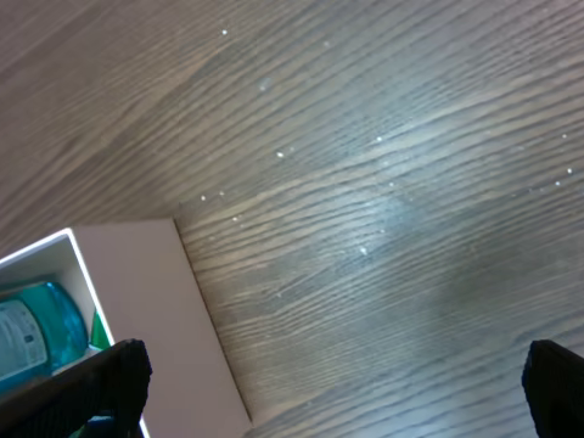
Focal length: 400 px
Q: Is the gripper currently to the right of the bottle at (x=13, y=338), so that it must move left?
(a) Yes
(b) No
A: (a) Yes
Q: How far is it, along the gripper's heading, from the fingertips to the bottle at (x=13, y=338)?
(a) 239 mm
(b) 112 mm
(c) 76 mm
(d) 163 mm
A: (d) 163 mm
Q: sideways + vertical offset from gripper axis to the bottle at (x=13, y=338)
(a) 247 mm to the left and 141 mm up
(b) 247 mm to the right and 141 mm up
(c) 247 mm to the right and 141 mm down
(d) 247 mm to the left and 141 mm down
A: (d) 247 mm to the left and 141 mm down
